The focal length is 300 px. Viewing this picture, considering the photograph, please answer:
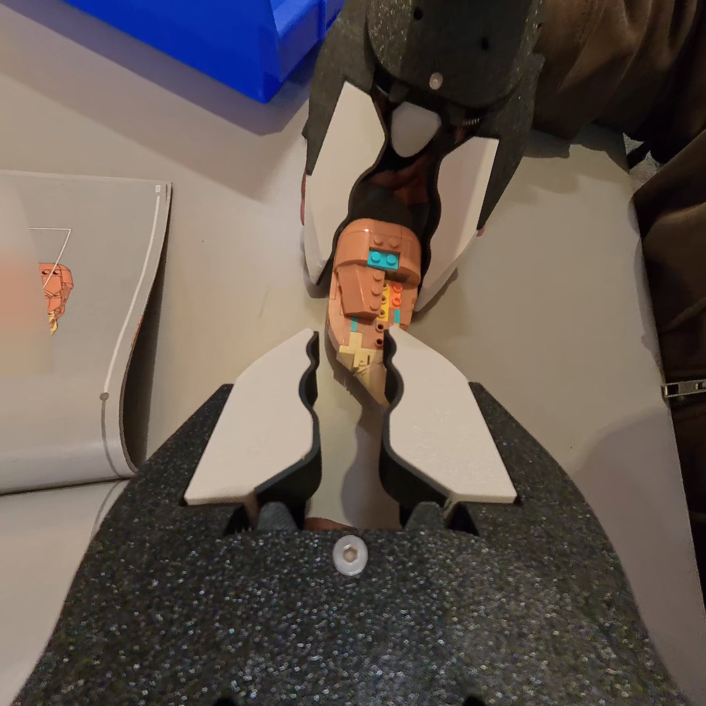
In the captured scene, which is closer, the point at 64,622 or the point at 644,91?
the point at 64,622

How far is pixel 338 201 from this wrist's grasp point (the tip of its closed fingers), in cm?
6.9

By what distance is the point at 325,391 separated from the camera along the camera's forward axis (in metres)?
0.172

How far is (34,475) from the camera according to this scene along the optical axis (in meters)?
0.121

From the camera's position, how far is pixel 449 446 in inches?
2.88

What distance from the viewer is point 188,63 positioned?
22.3cm

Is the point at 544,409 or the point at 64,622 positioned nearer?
the point at 64,622

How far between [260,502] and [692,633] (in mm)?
268

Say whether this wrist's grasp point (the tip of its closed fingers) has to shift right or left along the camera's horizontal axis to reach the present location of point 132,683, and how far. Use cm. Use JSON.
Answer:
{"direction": "left", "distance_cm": 2.7}

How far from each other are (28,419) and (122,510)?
102 millimetres

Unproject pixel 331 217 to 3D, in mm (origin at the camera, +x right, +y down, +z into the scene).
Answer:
(-11, -71, 154)

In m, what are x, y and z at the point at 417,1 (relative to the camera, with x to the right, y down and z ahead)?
(0.026, -0.142, 0.119)

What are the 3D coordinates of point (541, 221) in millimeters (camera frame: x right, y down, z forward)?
(157, -109, 246)

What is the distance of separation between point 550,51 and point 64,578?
390mm

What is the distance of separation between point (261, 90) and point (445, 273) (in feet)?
0.638

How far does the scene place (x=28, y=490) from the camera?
126 mm

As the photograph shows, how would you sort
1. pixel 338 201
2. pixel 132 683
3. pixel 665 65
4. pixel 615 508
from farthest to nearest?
pixel 665 65, pixel 615 508, pixel 338 201, pixel 132 683

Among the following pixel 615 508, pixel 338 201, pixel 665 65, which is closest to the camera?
pixel 338 201

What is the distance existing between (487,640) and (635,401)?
0.809 ft

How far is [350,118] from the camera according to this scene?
0.450 feet

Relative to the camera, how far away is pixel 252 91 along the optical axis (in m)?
0.220

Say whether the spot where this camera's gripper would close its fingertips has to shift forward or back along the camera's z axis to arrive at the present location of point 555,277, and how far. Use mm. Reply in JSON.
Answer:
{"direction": "forward", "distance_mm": 86}

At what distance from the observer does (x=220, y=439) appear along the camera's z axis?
2.96 inches

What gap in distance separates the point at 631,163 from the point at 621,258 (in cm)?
13.5

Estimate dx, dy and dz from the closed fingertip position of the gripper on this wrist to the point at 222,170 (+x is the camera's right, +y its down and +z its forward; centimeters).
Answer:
(-8.9, -11.6, 6.0)

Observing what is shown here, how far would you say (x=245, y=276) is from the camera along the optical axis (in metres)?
0.184

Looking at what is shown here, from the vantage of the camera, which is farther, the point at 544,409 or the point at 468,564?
the point at 544,409
